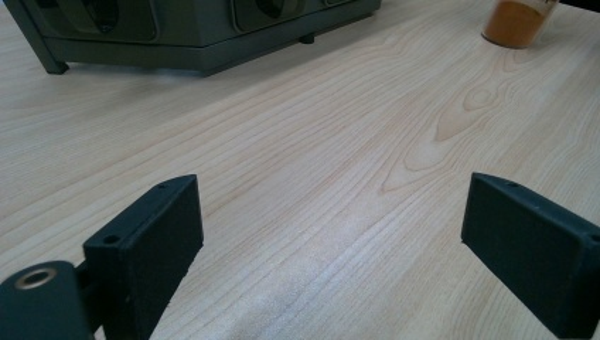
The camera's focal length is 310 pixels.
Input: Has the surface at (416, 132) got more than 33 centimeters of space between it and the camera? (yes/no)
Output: No
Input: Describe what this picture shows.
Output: A robot gripper's two dark jaws are open over a light wood-grain tabletop, with a dark angular object at the upper left and part of a container with orange-brown contents at the upper right.
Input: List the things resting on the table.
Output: Dark angular object, container with orange-brown contents
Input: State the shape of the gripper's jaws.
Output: Blocky and roughly rectangular
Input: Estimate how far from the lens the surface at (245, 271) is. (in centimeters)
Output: 14.7
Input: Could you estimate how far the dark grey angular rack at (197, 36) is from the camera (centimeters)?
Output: 22.9
